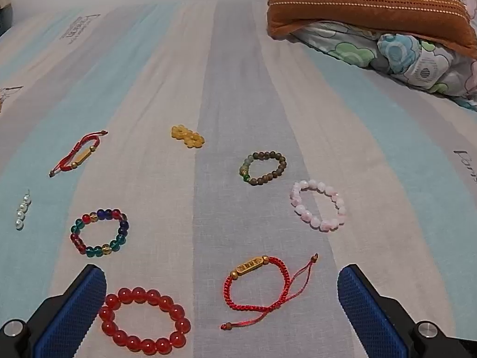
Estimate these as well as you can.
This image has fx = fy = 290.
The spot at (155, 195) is 0.0 cm above the bed.
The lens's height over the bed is 25.2 cm.
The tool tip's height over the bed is 13.3 cm.
